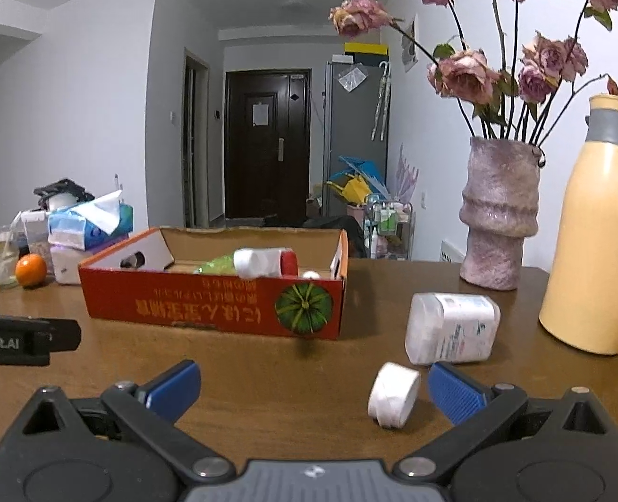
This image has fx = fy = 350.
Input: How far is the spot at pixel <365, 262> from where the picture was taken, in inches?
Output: 25.2
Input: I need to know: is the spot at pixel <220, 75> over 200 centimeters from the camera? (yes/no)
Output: Yes.
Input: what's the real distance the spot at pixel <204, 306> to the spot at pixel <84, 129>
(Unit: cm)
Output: 302.9
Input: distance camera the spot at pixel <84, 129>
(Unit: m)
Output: 2.482
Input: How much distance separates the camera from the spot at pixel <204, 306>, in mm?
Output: 369
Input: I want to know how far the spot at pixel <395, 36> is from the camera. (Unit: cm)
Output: 244.6
